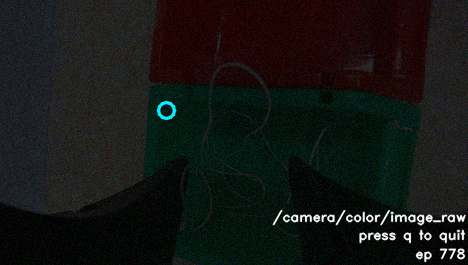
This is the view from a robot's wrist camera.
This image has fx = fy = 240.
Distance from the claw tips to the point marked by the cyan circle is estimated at 0.070 m.
